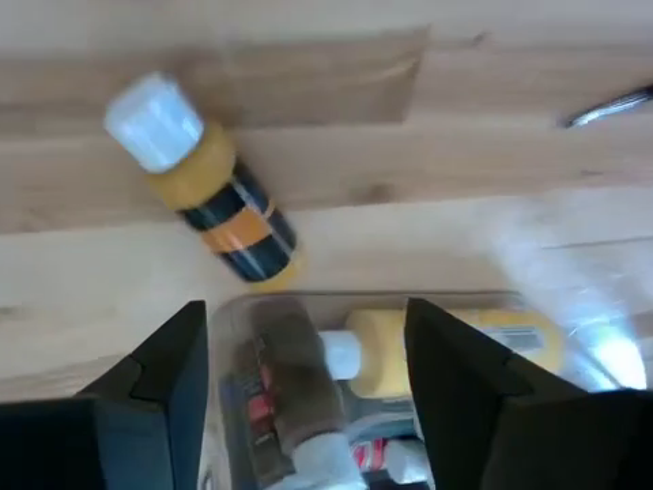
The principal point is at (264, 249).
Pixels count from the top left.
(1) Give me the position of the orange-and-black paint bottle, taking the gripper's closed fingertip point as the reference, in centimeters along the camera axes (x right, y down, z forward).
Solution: (-3.4, -4.5, 5.7)
